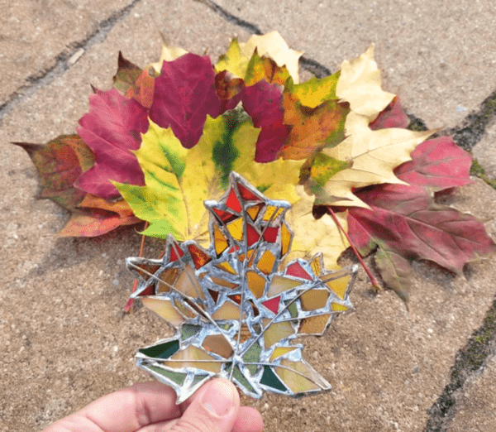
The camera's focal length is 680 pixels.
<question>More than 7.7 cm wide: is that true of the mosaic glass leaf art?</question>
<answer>yes</answer>
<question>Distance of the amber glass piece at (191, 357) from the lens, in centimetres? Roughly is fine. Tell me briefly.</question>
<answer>31 cm, roughly.</answer>
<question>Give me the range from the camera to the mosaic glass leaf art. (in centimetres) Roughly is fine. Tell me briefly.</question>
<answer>Looks like 33 cm.</answer>
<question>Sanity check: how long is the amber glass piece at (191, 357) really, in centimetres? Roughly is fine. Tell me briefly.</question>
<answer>About 3 cm.</answer>
